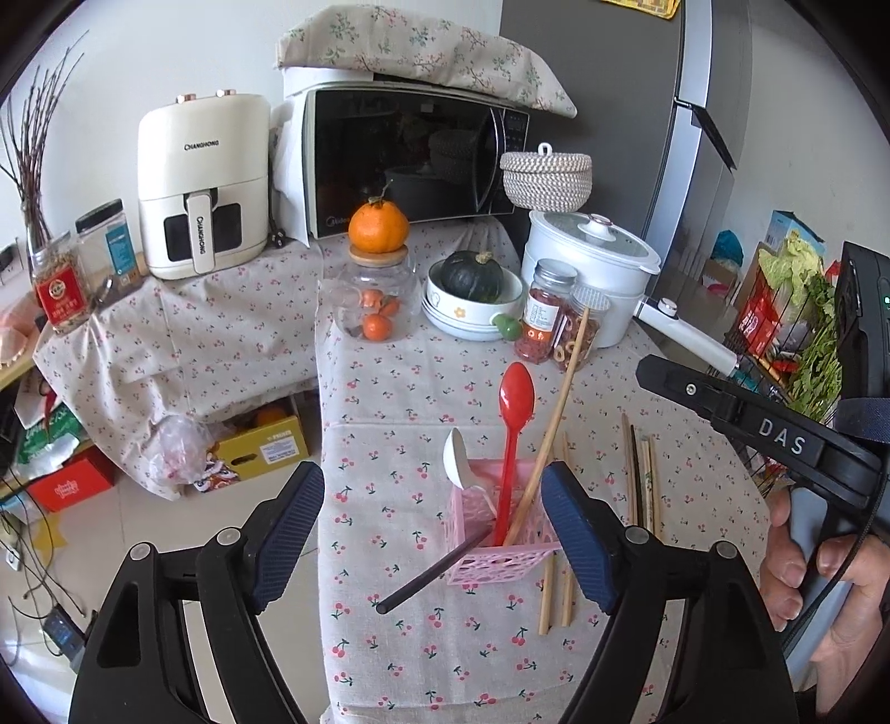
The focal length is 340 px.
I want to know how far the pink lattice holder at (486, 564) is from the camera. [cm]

I'd say 22.5 cm.

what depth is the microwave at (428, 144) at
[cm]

The camera is 49.1 cm from the microwave at (428, 144).

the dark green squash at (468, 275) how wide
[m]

Best guess: 0.096 m.

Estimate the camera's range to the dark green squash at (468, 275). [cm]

Around 48.7 cm.

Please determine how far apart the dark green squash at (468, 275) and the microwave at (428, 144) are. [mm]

approx 257 mm

